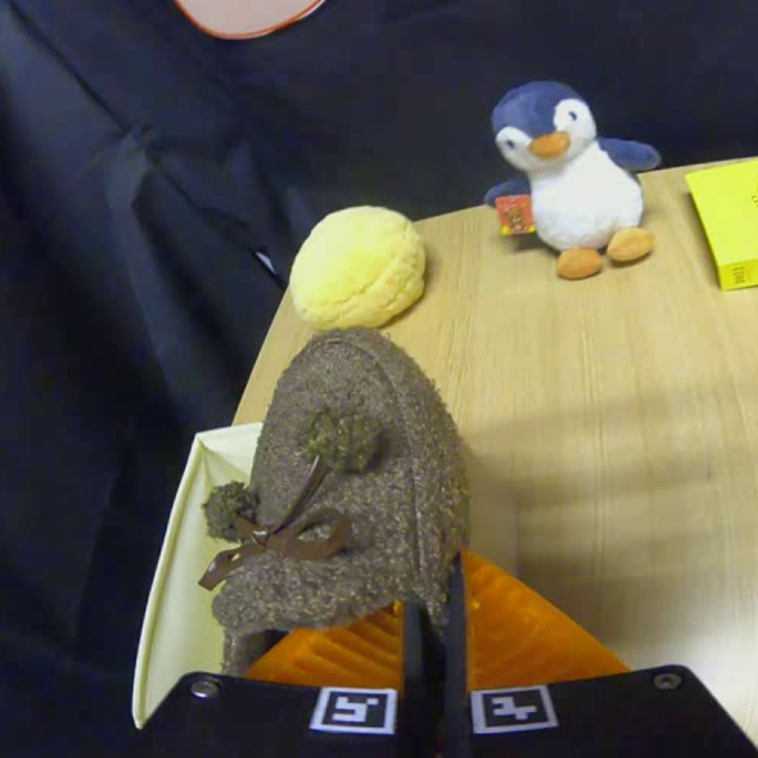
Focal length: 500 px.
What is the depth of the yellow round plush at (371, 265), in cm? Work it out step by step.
True span ≈ 14.9 cm
Edges: (291, 273), (425, 261)
Span in pixels = √((425 − 291)² + (273 − 261)²) = 135 px
Distance from the camera = focal length × true span ÷ span in pixels = 500 × 14.9 ÷ 135 = 55.2 cm
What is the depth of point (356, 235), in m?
0.53
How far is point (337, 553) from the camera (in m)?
0.12
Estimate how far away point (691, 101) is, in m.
0.54
